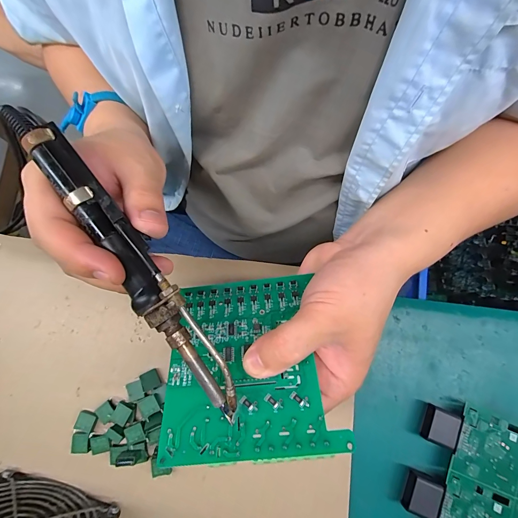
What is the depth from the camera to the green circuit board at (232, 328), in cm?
19.9
